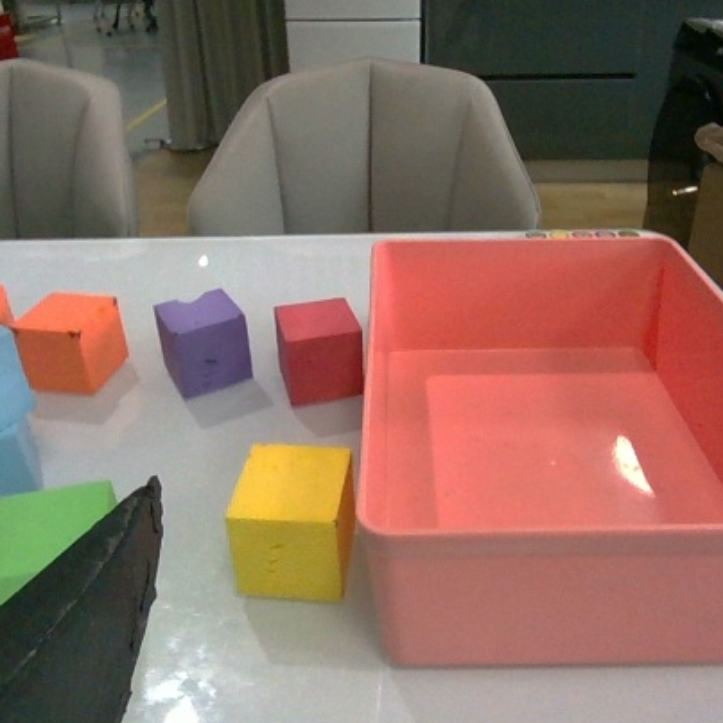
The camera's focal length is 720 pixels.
Getting the fingertips onto the red bin at column 603, row 569 requires moving 9.5 cm right, 17.9 cm down and 14.7 cm forward.
Relative to the end effector, the yellow cube at column 293, row 517 falls on the left.
As shown by the wrist cam, the gripper reaches the yellow cube at column 293, row 517 in aim by moving down.
